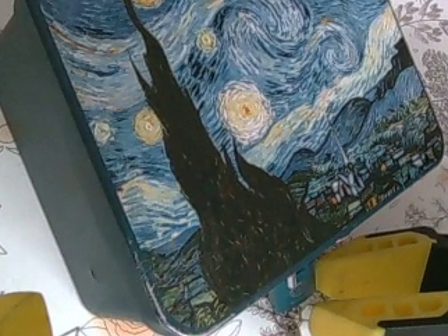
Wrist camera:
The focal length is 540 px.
Determine whether the gripper is lined up with the box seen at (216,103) to a tolerance of 35 mm. (Y/N)
=> Y
Along the approach axis only, how far from the fingertips to the box? A rough figure will do.
=> 105 mm
